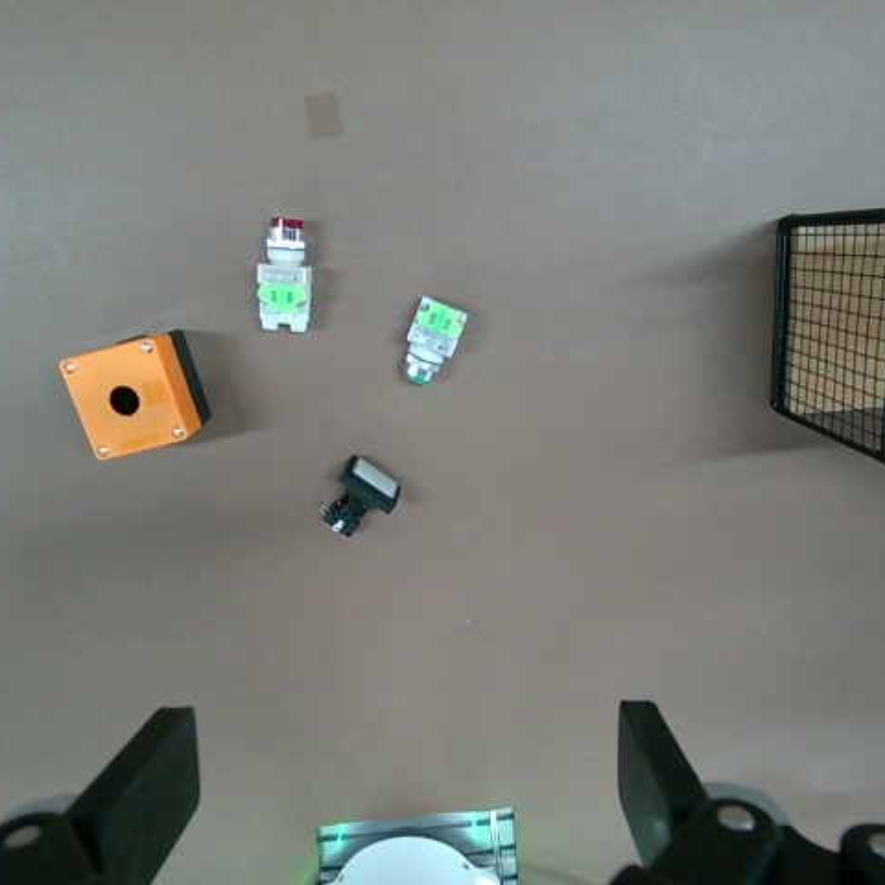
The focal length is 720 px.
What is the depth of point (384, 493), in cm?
58.1
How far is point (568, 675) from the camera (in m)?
0.668
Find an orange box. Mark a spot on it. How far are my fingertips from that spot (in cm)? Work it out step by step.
Where the fingertips would meet: pixel (412, 720), depth ≈ 16.4 cm
Orange box: pixel (139, 395), depth ≈ 51.7 cm
Forward = object depth − fingertip depth = 51.7 − 16.4 = 35.3 cm
Right of the fingertips ≈ -22.1 cm
Down from the fingertips ≈ -10.2 cm
Straight-line distance = √(forward² + right² + down²) = √(35.3² + (-22.1)² + (-10.2)²) = 42.9 cm
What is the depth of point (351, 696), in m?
0.663
